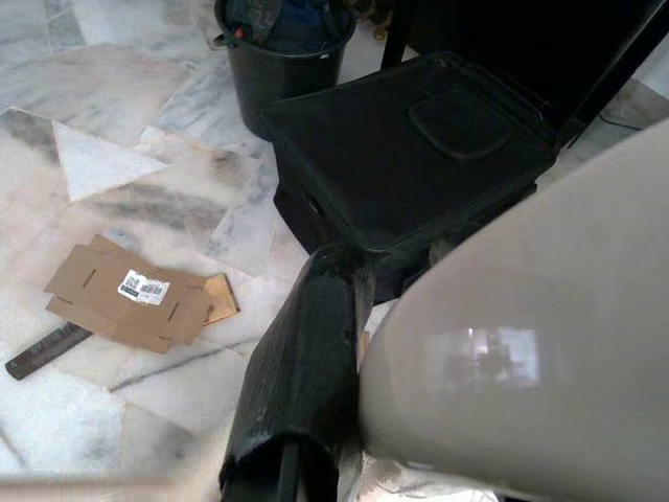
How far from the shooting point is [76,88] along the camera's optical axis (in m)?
1.052

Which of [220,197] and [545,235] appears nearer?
[545,235]

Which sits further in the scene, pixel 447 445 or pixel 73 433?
pixel 73 433

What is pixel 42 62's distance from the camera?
1086mm

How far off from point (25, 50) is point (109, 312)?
2.712 feet

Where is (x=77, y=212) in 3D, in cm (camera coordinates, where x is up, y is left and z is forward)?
(7.5, 53.2, 87.7)

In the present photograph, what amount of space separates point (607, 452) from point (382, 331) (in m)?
0.036

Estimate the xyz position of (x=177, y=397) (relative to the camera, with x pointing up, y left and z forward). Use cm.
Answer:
(-25.2, 26.6, 71.7)

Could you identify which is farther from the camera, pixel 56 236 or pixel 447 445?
pixel 56 236

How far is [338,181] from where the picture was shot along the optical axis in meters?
0.685

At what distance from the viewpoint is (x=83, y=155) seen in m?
0.951

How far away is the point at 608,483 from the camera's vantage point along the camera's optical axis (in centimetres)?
6.1

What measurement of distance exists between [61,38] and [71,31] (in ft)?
0.114

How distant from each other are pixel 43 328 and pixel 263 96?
61.2 cm

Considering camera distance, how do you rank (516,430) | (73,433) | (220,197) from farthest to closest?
(220,197)
(73,433)
(516,430)

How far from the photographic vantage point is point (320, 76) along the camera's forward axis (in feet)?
2.871

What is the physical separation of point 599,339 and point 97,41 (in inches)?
55.33

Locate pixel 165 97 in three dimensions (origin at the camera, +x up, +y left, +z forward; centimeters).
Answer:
(38.0, 42.6, 106.7)

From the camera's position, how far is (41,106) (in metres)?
1.011

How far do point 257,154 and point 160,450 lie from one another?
641mm

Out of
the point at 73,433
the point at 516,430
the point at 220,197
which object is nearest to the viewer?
the point at 516,430

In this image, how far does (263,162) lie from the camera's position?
992 mm

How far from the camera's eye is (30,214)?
86.4cm
